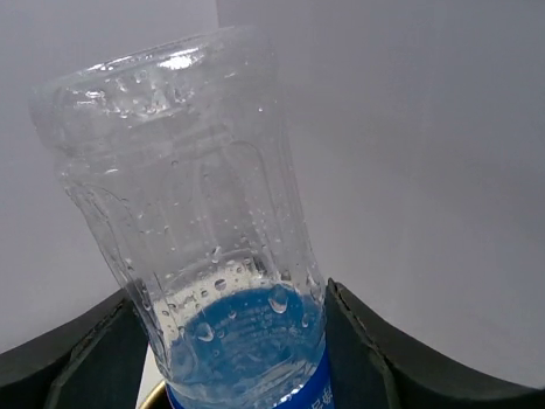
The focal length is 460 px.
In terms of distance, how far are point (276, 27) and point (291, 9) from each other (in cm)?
3.8

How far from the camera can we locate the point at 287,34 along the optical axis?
2.042 ft

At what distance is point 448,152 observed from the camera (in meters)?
0.481

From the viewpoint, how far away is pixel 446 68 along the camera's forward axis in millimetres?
455

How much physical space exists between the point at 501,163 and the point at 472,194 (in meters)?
0.047

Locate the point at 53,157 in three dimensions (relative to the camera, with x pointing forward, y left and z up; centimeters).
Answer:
(64.7, 31.3, 6.7)

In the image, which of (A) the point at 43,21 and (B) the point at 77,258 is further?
(B) the point at 77,258

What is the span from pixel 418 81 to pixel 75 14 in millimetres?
437

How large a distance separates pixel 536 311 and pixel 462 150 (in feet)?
0.584

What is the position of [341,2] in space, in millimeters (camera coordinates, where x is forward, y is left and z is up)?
(536, -78, 227)

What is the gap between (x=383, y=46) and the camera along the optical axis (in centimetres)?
50.6

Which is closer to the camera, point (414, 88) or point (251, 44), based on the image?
point (414, 88)

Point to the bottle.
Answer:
(212, 269)

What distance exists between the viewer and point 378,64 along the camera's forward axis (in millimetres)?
519

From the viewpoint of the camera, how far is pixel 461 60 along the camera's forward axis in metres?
0.441

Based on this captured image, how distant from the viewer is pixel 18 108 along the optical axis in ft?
1.955

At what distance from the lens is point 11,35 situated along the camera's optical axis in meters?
0.562

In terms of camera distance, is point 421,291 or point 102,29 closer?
point 421,291
